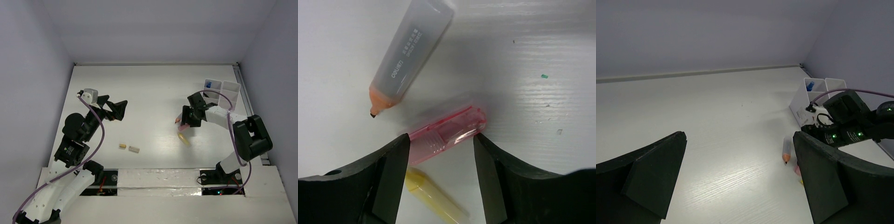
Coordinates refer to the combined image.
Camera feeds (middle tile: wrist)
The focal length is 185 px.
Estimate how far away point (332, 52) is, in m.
0.140
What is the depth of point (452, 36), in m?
0.117
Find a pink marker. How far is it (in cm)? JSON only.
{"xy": [447, 134], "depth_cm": 15.0}
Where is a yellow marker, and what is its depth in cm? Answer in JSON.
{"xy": [433, 196], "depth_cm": 18.9}
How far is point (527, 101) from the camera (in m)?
0.129
